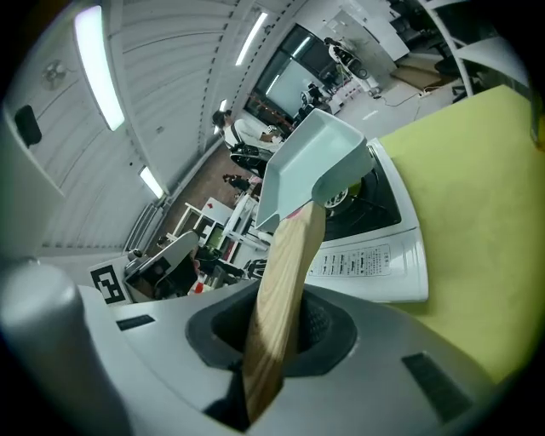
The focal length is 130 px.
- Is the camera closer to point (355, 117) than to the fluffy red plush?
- I can't find the fluffy red plush in this picture.
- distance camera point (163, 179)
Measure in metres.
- From the viewpoint of this photo, point (163, 179) is 2.87 metres away.
